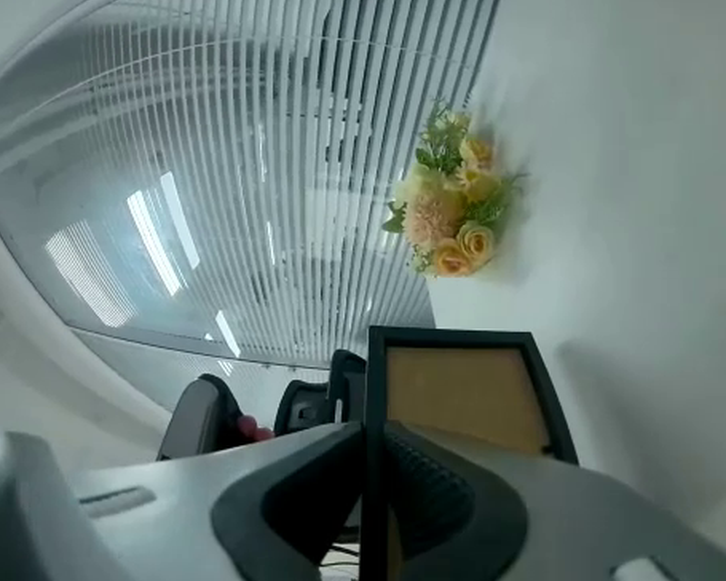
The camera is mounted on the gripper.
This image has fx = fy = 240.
(1) Roughly how far is the point at <460, 181> from the point at <541, 122> in the actual scene in centimetres?
Solution: 9.7 cm
(2) Which is farther out, the point at <562, 209> or the point at <359, 101>?
Solution: the point at <359, 101>
(3) Compute the depth of the point at <460, 181> in camera coordinates. Report lengths in centimetres.
Solution: 23.0 cm
(4) Compare the depth of the point at <201, 107> and the point at <541, 122>; which is closer to the camera?
Solution: the point at <541, 122>
